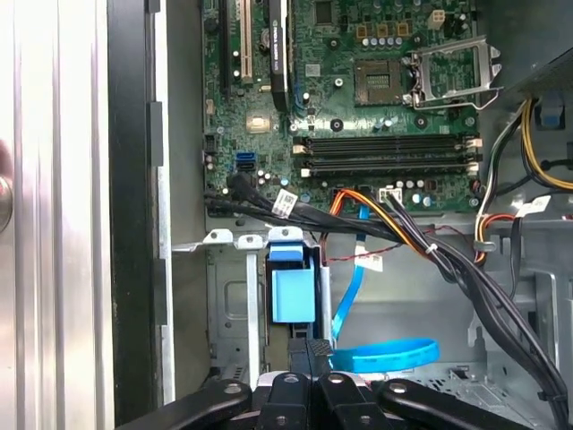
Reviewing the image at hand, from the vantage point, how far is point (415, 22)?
316 millimetres

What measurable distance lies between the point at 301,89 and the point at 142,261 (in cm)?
22.3

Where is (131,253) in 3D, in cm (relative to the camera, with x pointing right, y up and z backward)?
(-7.1, -1.6, -16.4)

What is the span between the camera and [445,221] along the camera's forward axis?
12.60 inches

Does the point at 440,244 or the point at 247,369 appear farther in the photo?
the point at 247,369

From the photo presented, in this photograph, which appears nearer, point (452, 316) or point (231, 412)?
point (231, 412)

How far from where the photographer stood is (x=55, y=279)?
346 millimetres

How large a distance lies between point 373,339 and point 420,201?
135 millimetres

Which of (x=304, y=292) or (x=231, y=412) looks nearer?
(x=231, y=412)

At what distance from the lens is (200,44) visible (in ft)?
1.052

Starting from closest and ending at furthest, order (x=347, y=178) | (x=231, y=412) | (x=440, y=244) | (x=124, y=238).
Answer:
(x=231, y=412) → (x=124, y=238) → (x=440, y=244) → (x=347, y=178)

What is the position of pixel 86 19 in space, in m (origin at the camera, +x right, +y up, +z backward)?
(-0.197, 0.199, -0.350)

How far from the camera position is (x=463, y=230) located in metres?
0.316

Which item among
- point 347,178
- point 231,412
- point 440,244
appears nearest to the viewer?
point 231,412

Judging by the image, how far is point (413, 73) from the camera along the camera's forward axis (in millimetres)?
314

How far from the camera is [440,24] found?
310 mm

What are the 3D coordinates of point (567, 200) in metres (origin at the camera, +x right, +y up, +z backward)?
(0.248, 0.016, -0.309)

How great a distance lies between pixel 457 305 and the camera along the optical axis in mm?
327

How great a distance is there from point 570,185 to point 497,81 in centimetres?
10.0

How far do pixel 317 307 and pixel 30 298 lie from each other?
1.032ft

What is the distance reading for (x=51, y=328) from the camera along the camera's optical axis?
34.5 cm

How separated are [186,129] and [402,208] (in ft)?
0.579

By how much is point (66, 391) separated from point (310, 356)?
315mm
